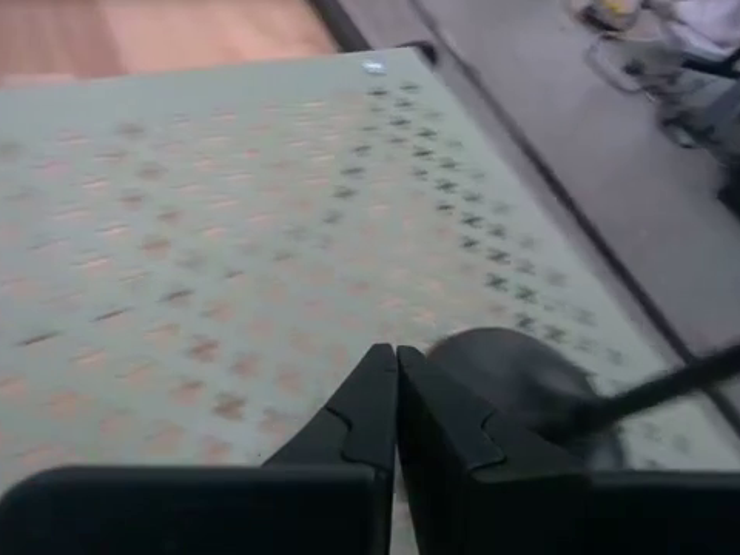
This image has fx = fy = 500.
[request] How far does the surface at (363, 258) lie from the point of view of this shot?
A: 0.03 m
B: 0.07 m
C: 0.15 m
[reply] C
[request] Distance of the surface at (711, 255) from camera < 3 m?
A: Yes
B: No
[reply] A
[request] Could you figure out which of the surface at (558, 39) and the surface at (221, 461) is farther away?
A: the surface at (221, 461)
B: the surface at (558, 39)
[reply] B
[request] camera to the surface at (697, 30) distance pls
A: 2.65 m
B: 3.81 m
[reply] A
